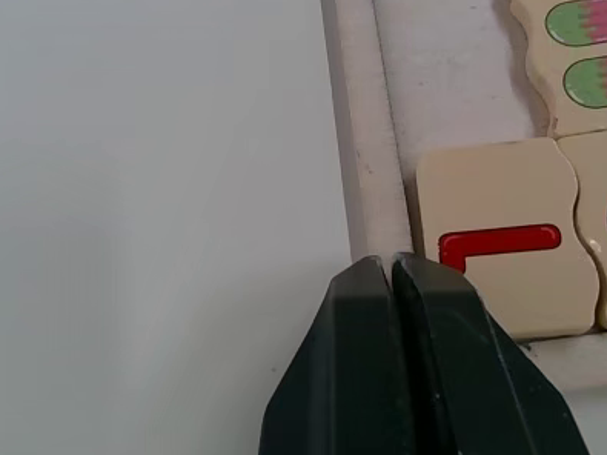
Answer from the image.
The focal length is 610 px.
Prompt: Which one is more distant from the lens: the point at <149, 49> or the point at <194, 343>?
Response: the point at <149, 49>

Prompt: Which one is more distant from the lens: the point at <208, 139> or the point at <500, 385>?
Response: the point at <208, 139>

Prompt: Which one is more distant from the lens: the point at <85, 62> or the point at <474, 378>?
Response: the point at <85, 62>

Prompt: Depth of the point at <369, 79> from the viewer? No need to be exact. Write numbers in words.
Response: twelve centimetres

